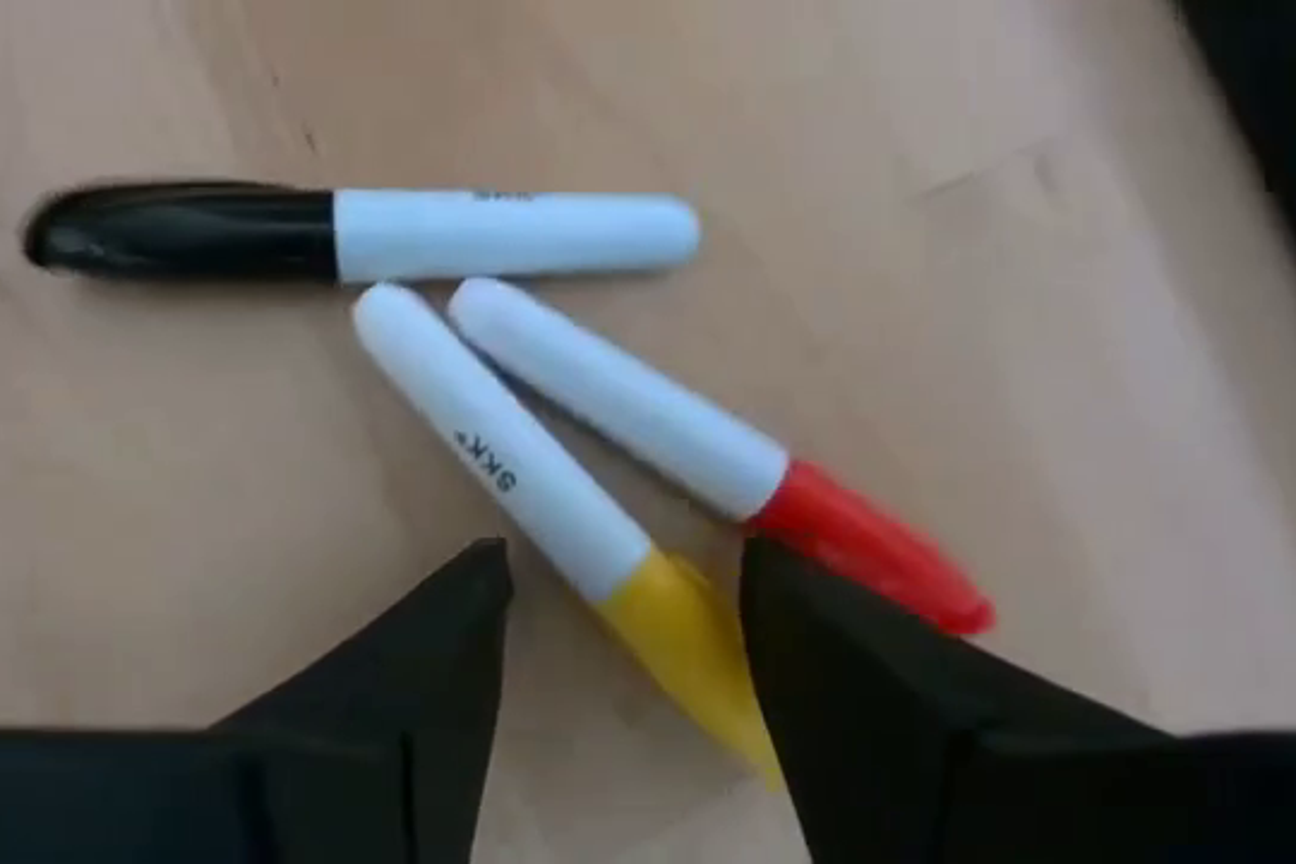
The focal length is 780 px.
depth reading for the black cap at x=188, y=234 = 4 inches
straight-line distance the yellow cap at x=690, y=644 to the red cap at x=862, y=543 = 1 inch
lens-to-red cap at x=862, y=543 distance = 4 inches
